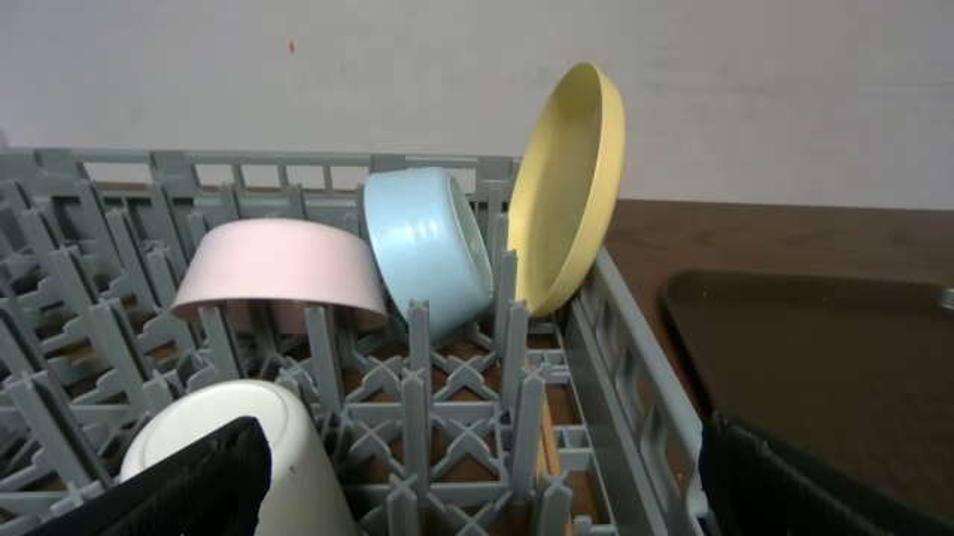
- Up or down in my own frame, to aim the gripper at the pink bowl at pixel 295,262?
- Move down.
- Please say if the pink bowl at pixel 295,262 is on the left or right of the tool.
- Easy: left.
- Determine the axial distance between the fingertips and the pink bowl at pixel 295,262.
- About 0.155 m, forward only.
